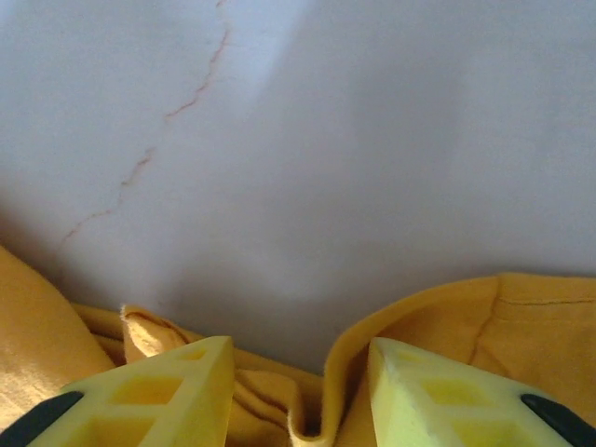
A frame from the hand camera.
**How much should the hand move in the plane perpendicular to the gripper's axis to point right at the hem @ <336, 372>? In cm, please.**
Approximately 0.9 cm right and 0.6 cm down.

